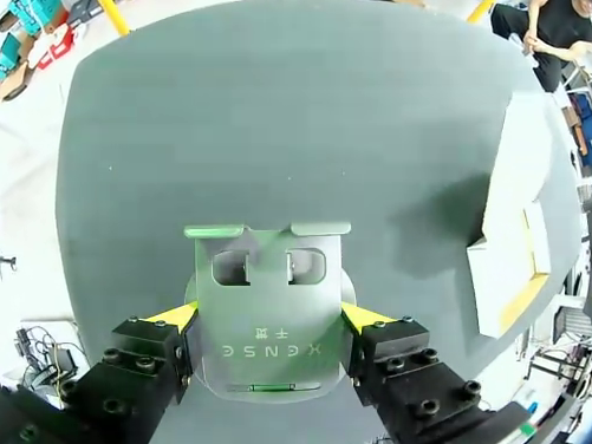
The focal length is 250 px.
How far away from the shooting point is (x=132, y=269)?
226mm

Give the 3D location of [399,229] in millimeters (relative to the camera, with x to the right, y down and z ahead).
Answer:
(119, 9, 268)

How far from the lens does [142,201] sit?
234mm

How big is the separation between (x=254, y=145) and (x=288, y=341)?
20.9 centimetres

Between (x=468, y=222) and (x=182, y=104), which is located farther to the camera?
(x=468, y=222)

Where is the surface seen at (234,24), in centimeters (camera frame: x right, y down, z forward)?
(-8.1, -28.6, 26.9)

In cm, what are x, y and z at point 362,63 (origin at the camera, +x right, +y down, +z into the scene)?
(9.7, -21.7, 28.6)

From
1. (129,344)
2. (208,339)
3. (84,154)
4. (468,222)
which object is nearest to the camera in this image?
(129,344)

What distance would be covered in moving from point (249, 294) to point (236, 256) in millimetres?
17

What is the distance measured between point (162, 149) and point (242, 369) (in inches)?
9.54

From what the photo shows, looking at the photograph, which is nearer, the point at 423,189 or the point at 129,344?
the point at 129,344

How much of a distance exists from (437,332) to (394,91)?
1.056 ft

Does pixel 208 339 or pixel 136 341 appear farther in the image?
pixel 208 339

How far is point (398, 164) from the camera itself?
276 millimetres

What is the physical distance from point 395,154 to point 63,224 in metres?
0.428

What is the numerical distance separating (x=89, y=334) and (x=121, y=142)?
0.813ft

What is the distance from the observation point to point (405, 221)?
10.63 inches

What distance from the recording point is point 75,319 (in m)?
0.205

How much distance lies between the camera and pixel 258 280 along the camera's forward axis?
0.331ft

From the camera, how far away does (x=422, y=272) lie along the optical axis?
26.7 centimetres

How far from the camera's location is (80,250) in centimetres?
21.7

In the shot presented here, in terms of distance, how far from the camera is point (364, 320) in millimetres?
93

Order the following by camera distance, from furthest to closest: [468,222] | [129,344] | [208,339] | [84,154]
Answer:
[468,222]
[84,154]
[208,339]
[129,344]
